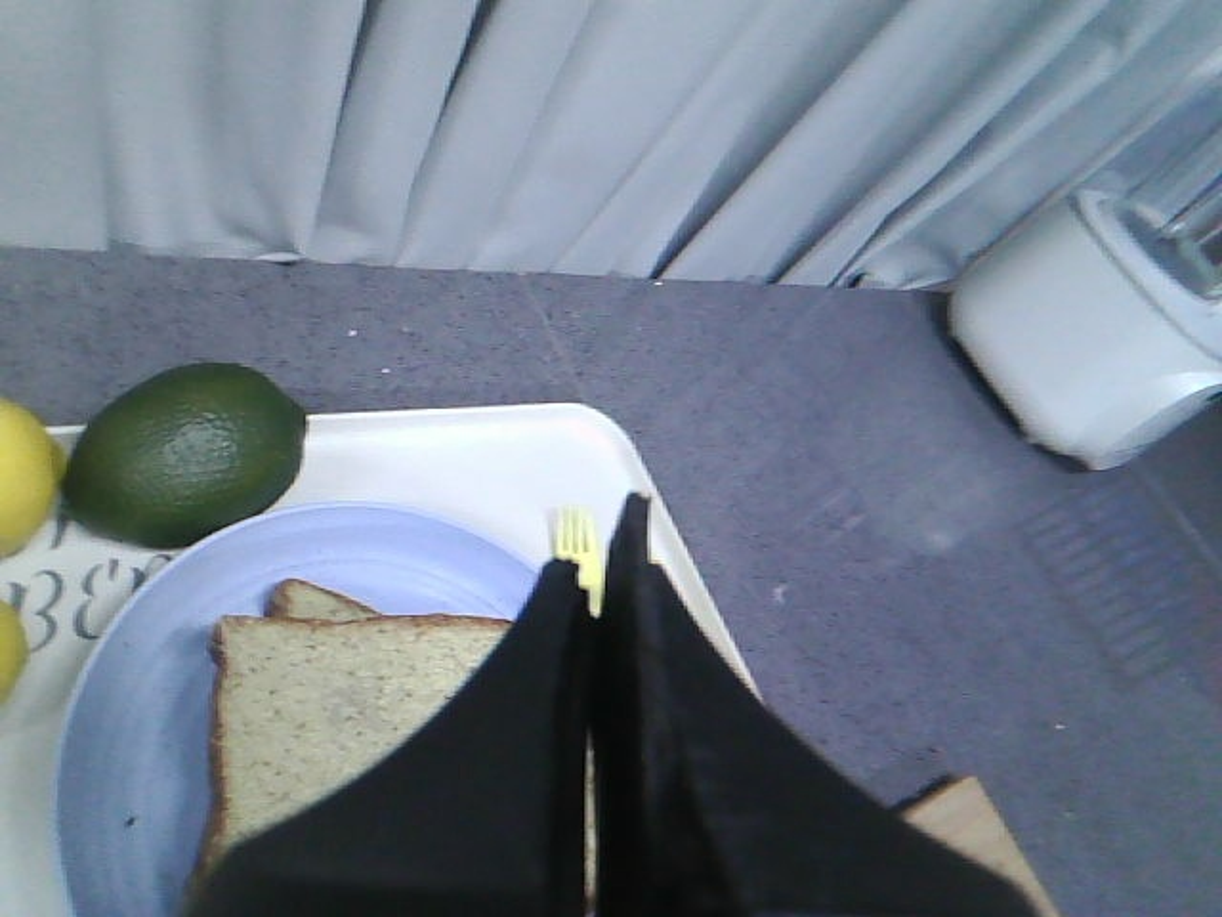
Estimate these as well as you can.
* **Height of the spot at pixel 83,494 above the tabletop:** 0.039 m
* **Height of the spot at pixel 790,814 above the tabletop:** 0.317 m
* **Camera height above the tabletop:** 0.370 m
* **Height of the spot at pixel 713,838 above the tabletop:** 0.317 m
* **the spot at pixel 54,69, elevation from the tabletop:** 0.109 m
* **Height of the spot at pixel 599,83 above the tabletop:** 0.155 m
